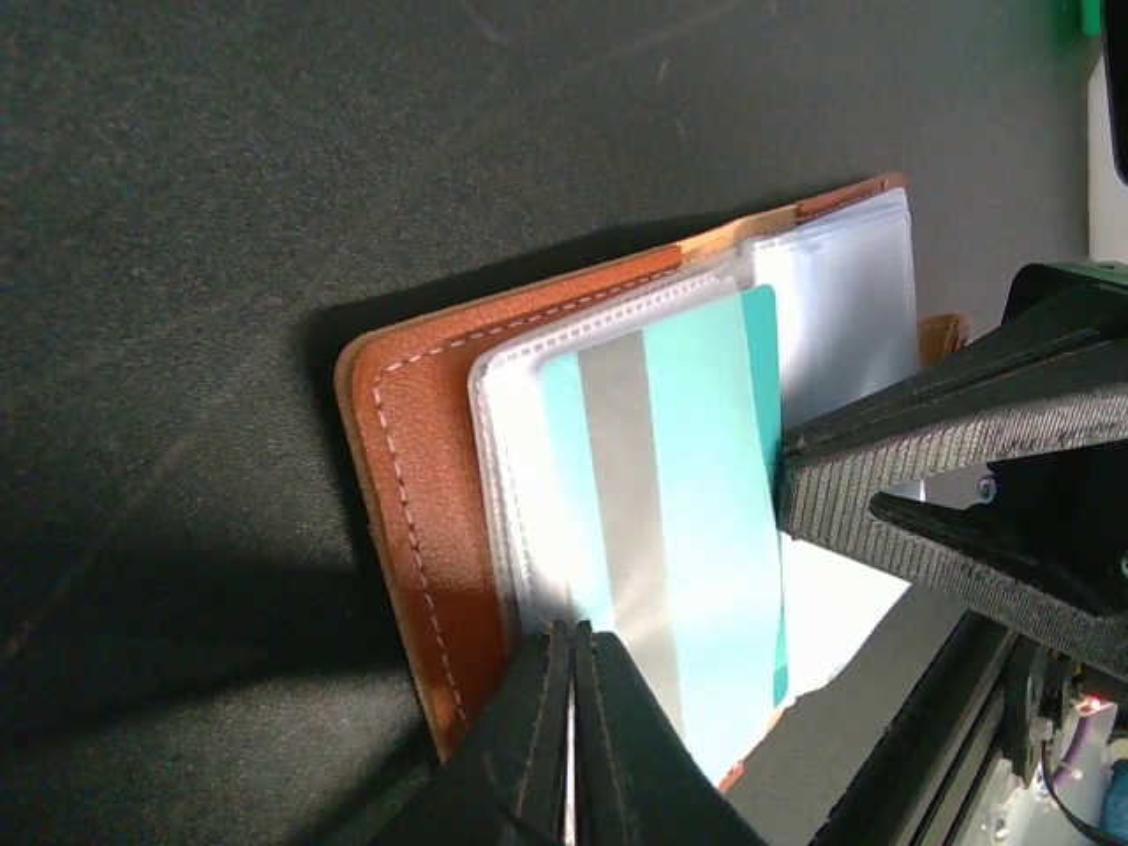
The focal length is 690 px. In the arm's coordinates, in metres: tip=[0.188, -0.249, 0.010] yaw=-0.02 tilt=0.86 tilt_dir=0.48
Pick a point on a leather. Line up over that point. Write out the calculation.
Leather: at (400, 374)
Spot straight below the gripper: (533, 653)
Error right in the picture ≈ -0.024 m
Error up in the picture ≈ 0.041 m
Picture right, in the arm's axes = (cos(yaw), sin(yaw)) = (cos(-0.02), sin(-0.02)) = (1.000, -0.020)
Picture up, in the arm's axes = (-sin(yaw), cos(yaw)) = (0.020, 1.000)
Move = error right · picture right + error up · picture up = -0.024 · (1.000, -0.020) + 0.041 · (0.020, 1.000) = (-0.023, 0.041) m
New position = tip + move = (0.188, -0.249) + (-0.023, 0.041) = (0.165, -0.208) m
Distance to move = √((-0.023)² + 0.041²) = 0.047 m
Lined up before the move (within 0.02 m)? 0.047 ≥ 0.02, so no
